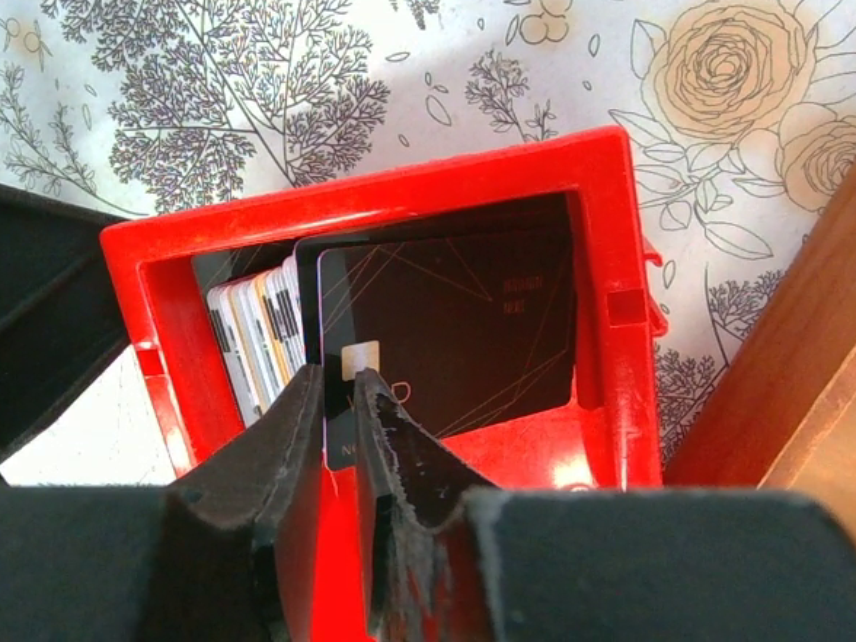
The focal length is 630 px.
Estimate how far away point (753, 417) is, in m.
0.174
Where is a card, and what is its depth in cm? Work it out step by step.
Position in the image: (446, 307)
Endpoints: (322, 359), (574, 335)
Size in pixels = √((574 - 322)² + (359 - 335)²) = 253 px
Actual size ≈ 6.2 cm
Distance from the camera = focal length × actual size / size in pixels = 630 × 6.2 / 253 = 15.4 cm
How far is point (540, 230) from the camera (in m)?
0.145
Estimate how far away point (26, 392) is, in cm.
14.5
